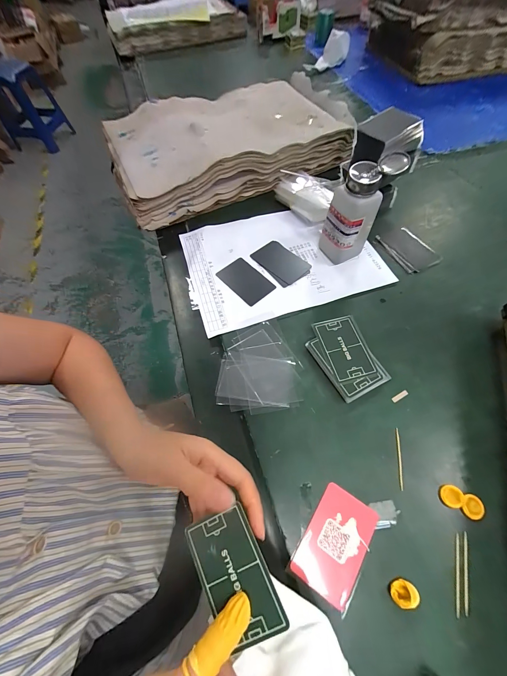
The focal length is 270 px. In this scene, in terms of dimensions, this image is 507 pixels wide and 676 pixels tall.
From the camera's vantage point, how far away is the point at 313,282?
40.1cm

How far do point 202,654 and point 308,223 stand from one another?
19.86 inches

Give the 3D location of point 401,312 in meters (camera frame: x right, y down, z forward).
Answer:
(0.208, -0.036, 0.374)

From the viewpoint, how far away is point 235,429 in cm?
31.1

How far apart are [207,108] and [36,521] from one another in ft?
2.186

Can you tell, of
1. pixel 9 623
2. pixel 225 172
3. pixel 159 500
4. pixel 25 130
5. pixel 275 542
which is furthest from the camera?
pixel 25 130

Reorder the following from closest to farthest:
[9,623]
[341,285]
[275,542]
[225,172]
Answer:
1. [9,623]
2. [275,542]
3. [341,285]
4. [225,172]

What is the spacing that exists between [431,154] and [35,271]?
1785 mm

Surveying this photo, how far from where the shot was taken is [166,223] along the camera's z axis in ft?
1.495

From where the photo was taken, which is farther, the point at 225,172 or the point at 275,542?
the point at 225,172

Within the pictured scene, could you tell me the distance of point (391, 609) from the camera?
231 millimetres

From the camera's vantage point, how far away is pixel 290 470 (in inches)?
11.16

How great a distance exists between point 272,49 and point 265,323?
1138 mm

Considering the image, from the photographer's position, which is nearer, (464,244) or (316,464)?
(316,464)

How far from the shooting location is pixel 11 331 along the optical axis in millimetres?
279

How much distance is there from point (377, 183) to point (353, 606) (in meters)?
0.437

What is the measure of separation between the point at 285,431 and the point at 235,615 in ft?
0.507

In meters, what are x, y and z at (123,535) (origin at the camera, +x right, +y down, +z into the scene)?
(-0.129, 0.196, 0.264)

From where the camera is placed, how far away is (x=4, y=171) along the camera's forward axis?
72.71 inches

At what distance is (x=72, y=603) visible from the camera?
0.671ft

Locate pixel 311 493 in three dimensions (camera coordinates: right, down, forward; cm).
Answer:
(5.9, 16.0, 27.3)

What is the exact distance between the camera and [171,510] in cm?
30.9

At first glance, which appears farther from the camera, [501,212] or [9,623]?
[501,212]
